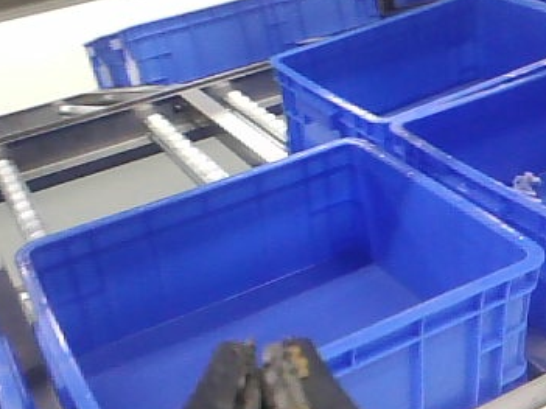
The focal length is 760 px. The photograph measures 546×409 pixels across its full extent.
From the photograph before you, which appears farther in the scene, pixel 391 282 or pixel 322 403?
pixel 391 282

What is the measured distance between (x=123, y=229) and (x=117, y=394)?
0.173m

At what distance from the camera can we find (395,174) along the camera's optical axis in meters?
0.855

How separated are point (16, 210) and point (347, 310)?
0.595m

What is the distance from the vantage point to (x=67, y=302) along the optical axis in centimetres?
81.5

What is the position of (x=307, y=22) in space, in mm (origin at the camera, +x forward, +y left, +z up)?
(2044, -91, 484)

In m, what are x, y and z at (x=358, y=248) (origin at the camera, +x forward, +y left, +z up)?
(0.973, -0.109, -0.056)

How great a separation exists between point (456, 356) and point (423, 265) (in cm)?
18.6

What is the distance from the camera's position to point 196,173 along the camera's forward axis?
1.236 meters

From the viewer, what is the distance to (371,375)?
0.643 m

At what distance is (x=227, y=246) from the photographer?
889 millimetres

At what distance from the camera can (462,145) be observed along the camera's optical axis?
3.317ft

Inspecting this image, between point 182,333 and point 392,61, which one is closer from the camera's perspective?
point 182,333

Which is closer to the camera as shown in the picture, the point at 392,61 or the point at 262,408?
the point at 262,408

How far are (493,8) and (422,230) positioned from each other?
0.618 meters

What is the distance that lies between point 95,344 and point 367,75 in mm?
667

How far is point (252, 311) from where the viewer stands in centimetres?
89.7

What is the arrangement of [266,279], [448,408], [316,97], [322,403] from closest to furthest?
[322,403], [448,408], [266,279], [316,97]

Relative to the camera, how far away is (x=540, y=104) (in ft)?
3.435

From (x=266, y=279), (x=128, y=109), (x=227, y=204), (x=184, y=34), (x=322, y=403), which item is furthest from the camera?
(x=184, y=34)

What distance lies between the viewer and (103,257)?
32.07 inches

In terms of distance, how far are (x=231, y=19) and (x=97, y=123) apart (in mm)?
579

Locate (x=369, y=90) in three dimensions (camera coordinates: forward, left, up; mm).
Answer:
(1286, -162, 190)
